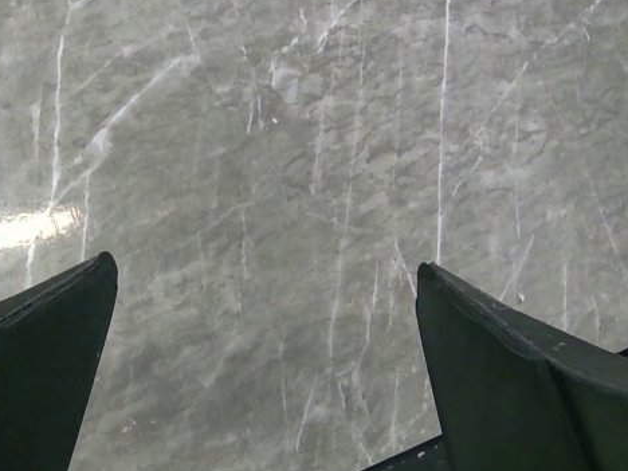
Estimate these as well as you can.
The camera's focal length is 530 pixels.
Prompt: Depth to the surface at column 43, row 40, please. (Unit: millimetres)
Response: Depth: 325 mm.

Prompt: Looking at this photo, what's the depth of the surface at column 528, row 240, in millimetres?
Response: Somewhere near 447 mm.

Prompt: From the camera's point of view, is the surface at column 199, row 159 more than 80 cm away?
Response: no

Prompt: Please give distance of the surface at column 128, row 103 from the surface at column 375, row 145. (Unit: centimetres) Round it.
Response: About 18 cm, straight-line.

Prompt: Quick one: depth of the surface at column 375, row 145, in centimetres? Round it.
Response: Its depth is about 40 cm.

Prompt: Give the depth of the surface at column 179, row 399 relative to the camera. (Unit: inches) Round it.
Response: About 13 in from the camera.

